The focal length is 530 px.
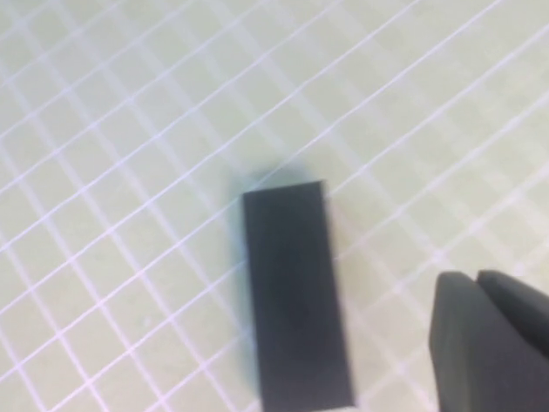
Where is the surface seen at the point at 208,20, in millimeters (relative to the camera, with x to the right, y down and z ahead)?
(-68, -191, 552)

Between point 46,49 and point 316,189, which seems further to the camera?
point 46,49

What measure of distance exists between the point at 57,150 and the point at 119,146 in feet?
0.20

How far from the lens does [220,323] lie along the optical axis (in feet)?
1.47

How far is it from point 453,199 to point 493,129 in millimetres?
78

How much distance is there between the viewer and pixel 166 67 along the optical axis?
21.07 inches

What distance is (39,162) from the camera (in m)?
0.51

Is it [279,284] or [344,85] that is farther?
[344,85]

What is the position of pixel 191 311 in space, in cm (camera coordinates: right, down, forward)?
(-7.1, 9.1, 45.2)

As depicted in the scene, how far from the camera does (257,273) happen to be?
41.2 cm

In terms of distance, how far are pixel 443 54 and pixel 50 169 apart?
0.39m

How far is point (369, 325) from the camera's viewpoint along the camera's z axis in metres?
0.43

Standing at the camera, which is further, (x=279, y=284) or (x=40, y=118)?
(x=40, y=118)

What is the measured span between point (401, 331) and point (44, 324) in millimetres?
298

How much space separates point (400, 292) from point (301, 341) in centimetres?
9.9

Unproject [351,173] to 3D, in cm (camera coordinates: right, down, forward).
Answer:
(7.0, -2.9, 47.7)

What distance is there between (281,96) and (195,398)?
284 mm

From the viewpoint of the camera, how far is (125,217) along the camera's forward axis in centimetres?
48.4

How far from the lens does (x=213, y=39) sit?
543mm

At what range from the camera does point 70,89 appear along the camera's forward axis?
533 mm

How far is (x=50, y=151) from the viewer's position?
511mm
